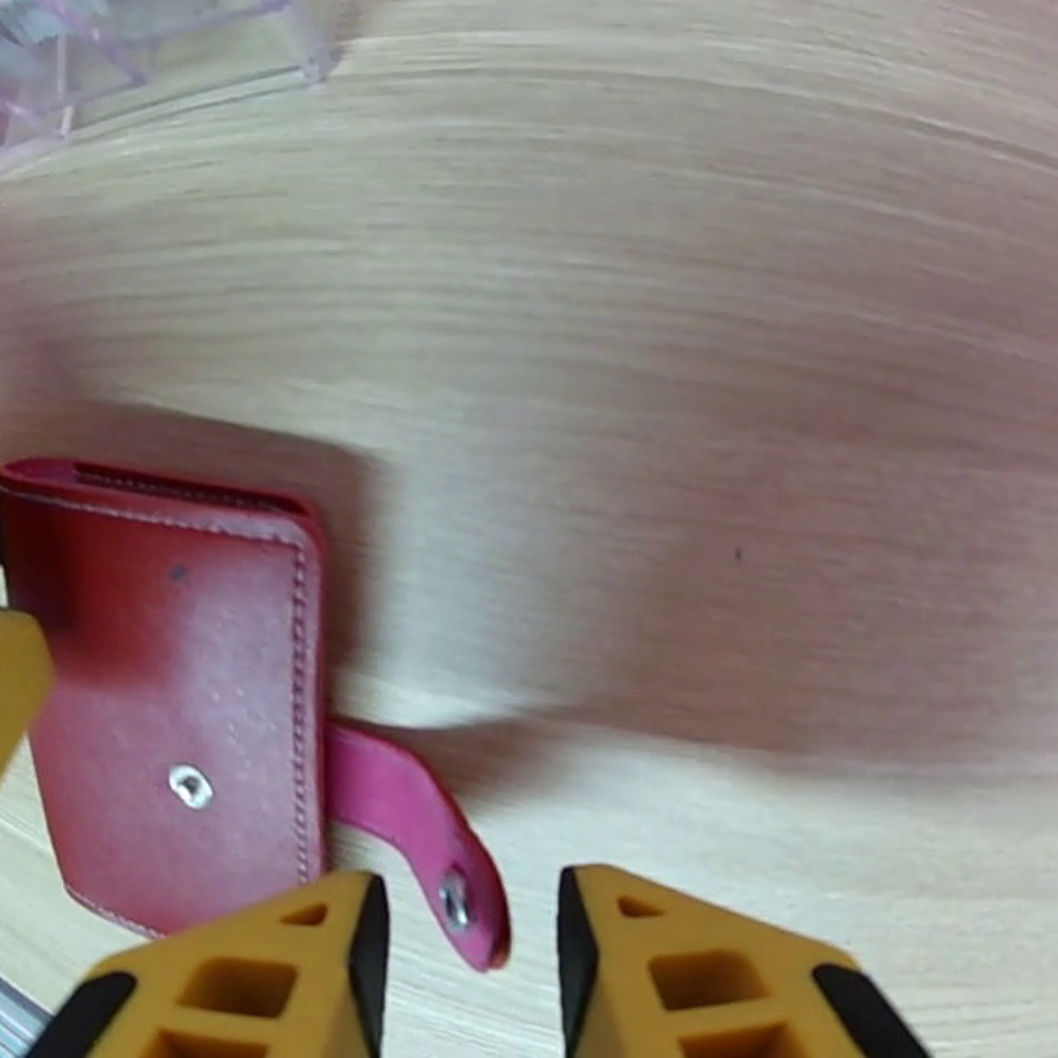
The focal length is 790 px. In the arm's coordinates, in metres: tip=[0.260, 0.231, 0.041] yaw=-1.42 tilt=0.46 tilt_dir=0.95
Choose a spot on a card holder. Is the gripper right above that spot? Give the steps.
Card holder: at (196, 765)
Spot straight below the gripper: (548, 774)
Gap right in the image ≈ -0.061 m
Gap up in the image ≈ -0.004 m
Image right, in the arm's axes = (cos(yaw), sin(yaw)) = (cos(-1.42), sin(-1.42)) = (0.150, -0.989)
Image up, in the arm's axes = (-sin(yaw), cos(yaw)) = (0.989, 0.150)
Move = gap right × image right + gap up × image up = -0.061 × (0.150, -0.989) + (-0.004) × (0.989, 0.150) = (-0.013, 0.060) m
Target = tip + move = (0.260, 0.231) + (-0.013, 0.060) = (0.247, 0.291) m
Distance to move = √((-0.013)² + 0.060²) = 0.061 m
Lined up (within 0.02 m)? 0.061 ≥ 0.02, so no
